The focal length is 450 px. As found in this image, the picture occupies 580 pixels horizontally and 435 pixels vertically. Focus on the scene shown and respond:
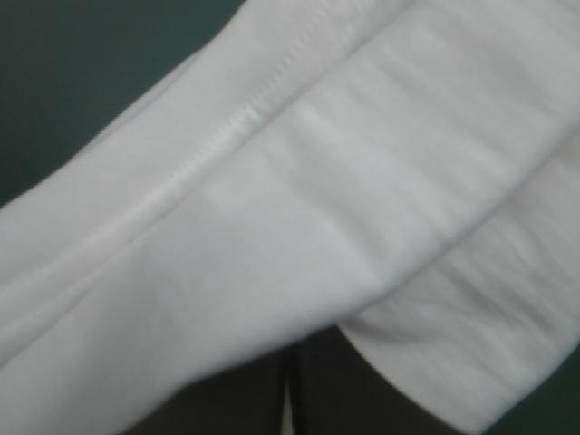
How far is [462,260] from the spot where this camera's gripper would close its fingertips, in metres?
0.047

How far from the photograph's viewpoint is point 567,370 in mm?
149

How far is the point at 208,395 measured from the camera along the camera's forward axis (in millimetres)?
68

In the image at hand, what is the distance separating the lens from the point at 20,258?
0.348 feet

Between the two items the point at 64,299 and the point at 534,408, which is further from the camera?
the point at 534,408

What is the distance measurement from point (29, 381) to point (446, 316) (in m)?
0.102

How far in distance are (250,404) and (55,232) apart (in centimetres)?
6.9

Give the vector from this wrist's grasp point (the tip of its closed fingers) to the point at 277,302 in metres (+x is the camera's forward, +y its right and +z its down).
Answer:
(-0.021, -0.004, -0.008)

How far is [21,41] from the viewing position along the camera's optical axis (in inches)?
4.32

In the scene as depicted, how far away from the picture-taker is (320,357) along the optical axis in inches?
3.15

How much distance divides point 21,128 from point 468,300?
0.396 ft

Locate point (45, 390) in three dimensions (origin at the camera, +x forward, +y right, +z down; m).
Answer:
(0.102, -0.054, 0.044)

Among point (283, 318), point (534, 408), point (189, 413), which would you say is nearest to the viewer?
point (189, 413)

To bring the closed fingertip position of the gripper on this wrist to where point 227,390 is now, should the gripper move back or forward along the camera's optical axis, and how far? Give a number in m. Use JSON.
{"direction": "back", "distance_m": 0.050}

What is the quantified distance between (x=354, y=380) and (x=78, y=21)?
10.5 cm

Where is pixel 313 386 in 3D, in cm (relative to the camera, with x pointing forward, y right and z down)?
(7.1, 0.4, 3.0)

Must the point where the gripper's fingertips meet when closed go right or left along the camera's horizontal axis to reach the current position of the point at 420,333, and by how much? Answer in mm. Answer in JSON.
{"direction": "right", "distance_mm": 34}

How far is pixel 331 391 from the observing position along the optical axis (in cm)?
6.9

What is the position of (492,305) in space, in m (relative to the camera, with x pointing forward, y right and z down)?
(0.120, 0.055, 0.029)

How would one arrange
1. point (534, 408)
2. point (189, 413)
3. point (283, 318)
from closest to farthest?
point (189, 413) < point (283, 318) < point (534, 408)

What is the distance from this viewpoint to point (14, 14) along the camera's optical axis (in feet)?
0.359

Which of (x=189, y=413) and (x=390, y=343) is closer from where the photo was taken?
(x=189, y=413)

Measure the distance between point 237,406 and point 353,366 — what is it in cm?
2.2

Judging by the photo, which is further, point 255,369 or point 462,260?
point 462,260

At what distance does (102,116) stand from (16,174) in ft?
0.080

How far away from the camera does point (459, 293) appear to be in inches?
4.67

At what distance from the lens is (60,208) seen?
0.109m
